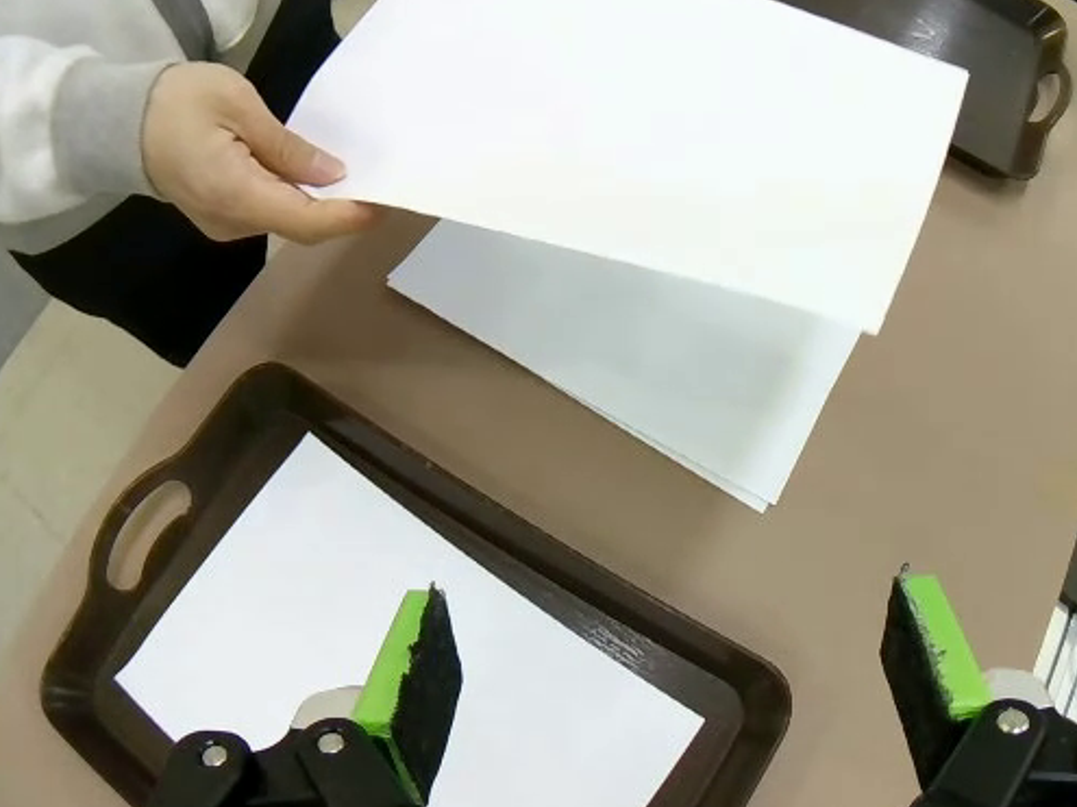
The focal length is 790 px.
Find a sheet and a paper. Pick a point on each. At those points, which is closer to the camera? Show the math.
Sheet: pixel (710, 373), depth ≈ 51.6 cm
Paper: pixel (547, 85), depth ≈ 38.0 cm
Depths: 38.0 < 51.6
Closer: paper
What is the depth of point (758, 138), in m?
0.382
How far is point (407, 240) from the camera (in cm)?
53.4
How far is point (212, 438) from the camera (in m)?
0.440
